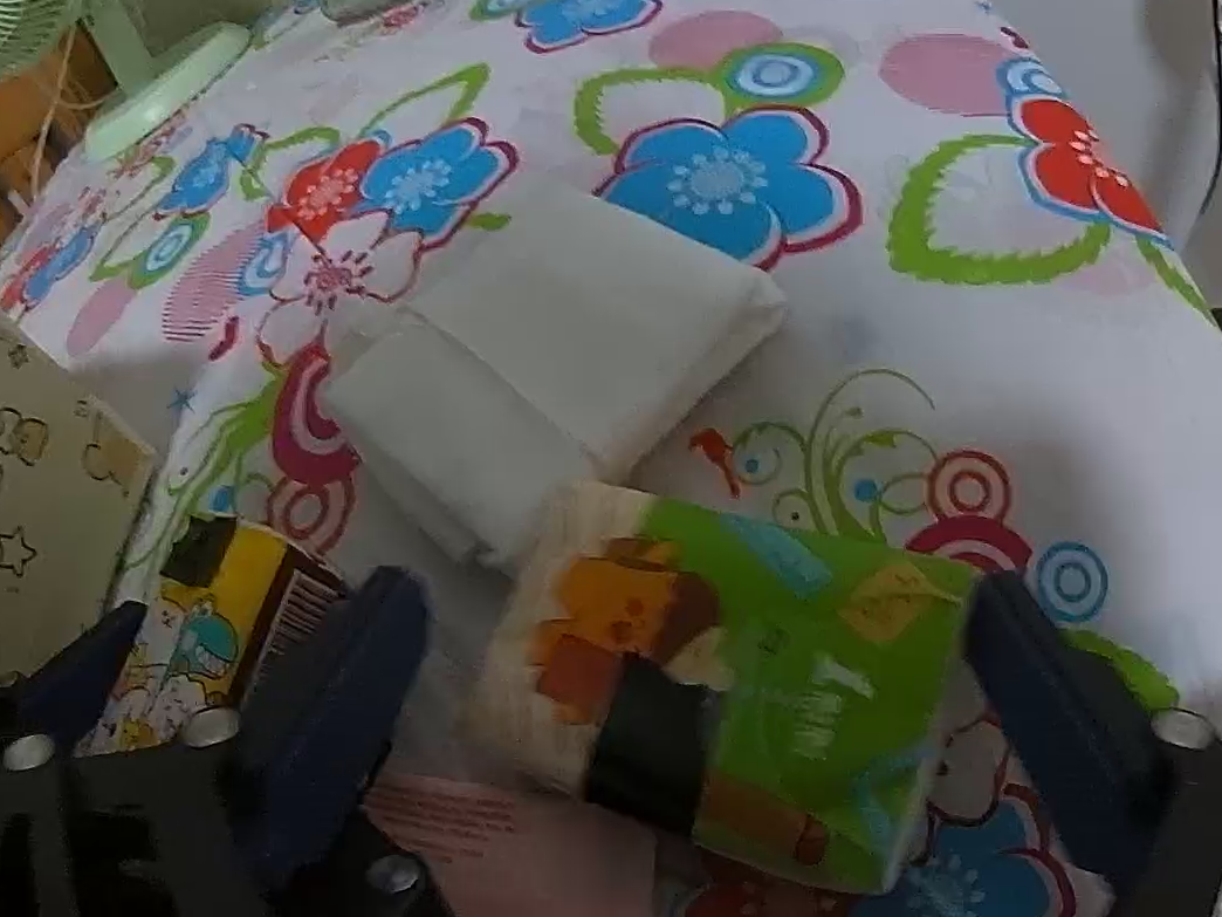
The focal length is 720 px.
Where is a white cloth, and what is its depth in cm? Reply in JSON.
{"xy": [535, 373], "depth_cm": 14.3}
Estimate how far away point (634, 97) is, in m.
0.25
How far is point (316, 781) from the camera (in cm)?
7.0
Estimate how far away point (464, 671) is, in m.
0.13
